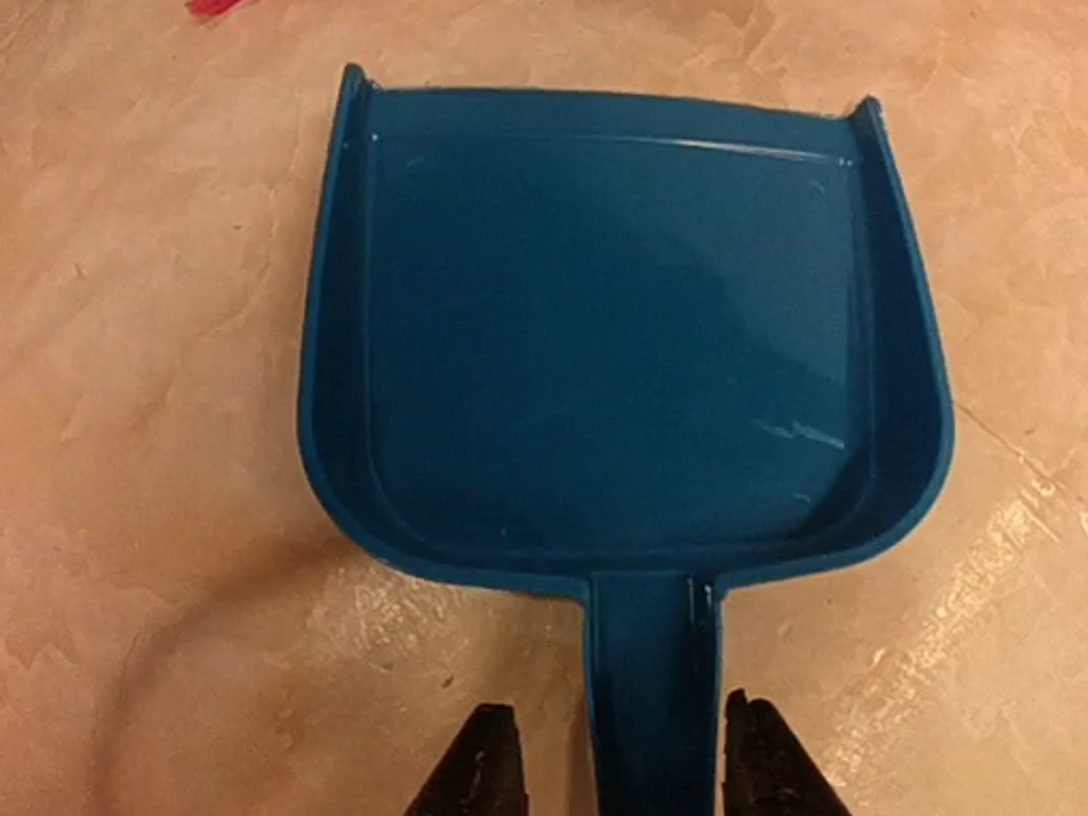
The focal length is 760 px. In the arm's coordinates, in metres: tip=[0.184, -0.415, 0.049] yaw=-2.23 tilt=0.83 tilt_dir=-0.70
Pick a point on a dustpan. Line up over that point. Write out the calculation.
Dustpan: pixel (624, 358)
Going straight down, the gripper lands at: (619, 719)
Error right in the picture ≈ 0.003 m
Error up in the picture ≈ 0.068 m
Picture right, in the arm's axes = (cos(yaw), sin(yaw)) = (cos(-2.23), sin(-2.23)) = (-0.612, -0.790)
Picture up, in the arm's axes = (-sin(yaw), cos(yaw)) = (0.790, -0.612)
Move = error right · picture right + error up · picture up = 0.003 · (-0.612, -0.790) + 0.068 · (0.790, -0.612) = (0.052, -0.044) m
Target = tip + move = (0.184, -0.415) + (0.052, -0.044) = (0.236, -0.459) m
Distance to move = √(0.052² + (-0.044)²) = 0.068 m
Already lined up (within 0.02 m)? 0.068 ≥ 0.02, so no
